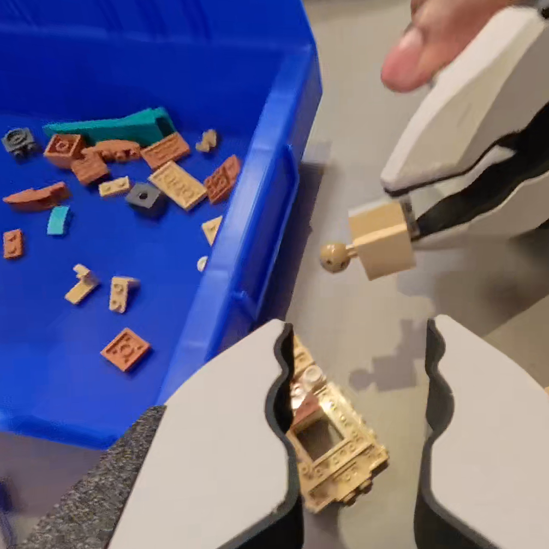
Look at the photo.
Tell which is farther away: the spot at pixel (424, 388) or the spot at pixel (192, 455).
the spot at pixel (424, 388)

So how far away from us is the spot at pixel (191, 461) in this picture, in cm? Round it.
roughly 8 cm

Work out how far the spot at pixel (436, 136) is from the camera's viewpoint. I need it in cm. Round it.
roughly 13 cm

The spot at pixel (512, 118) nearer to the lens than the spot at pixel (210, 534)?
no

From the camera, how far is the spot at pixel (242, 133), in cm? Round it.
roughly 29 cm

how far is it the spot at pixel (242, 133) to the spot at pixel (192, 455)
I need it in cm. Round it.
roughly 23 cm

